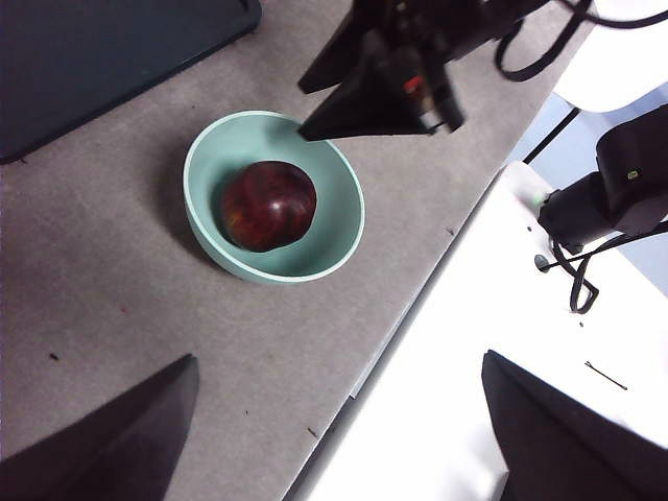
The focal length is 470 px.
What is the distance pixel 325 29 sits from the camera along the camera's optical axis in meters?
0.457

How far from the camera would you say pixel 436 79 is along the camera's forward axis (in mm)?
253

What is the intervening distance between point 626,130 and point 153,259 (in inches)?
14.75

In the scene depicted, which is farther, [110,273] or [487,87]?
[487,87]

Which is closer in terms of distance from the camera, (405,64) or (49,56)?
(405,64)

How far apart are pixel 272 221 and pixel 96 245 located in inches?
4.26

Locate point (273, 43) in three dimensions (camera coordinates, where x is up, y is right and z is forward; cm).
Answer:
(18.3, -6.0, 42.0)

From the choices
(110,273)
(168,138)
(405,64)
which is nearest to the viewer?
(405,64)

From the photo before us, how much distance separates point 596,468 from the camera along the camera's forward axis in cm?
7.5

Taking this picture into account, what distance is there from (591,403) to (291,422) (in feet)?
0.969

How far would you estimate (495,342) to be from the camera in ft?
1.348

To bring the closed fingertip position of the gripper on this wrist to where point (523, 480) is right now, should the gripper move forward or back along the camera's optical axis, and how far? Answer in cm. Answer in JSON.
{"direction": "back", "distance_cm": 2.3}

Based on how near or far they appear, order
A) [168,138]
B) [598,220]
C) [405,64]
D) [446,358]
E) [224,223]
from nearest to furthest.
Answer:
[405,64]
[224,223]
[168,138]
[446,358]
[598,220]

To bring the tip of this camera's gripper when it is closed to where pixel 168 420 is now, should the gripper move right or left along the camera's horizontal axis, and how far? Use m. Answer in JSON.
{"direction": "left", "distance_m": 0.039}

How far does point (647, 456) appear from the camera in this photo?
74 millimetres

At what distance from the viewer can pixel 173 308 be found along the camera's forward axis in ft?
0.980

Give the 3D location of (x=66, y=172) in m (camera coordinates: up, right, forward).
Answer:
(0.049, -0.172, 0.298)

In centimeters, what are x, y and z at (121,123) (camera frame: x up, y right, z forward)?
(8.7, -15.1, 32.7)

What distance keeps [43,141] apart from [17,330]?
118 millimetres

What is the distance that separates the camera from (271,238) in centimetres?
30.0

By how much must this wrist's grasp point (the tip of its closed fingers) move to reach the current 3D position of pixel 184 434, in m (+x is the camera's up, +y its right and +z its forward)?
(-0.014, -0.038, -0.010)

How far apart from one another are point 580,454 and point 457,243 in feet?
1.203

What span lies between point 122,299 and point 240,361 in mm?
81

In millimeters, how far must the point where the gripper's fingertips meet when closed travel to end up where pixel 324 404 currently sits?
211

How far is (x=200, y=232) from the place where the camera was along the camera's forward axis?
266 millimetres

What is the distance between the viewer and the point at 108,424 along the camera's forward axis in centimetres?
8.7

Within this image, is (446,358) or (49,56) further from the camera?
(446,358)
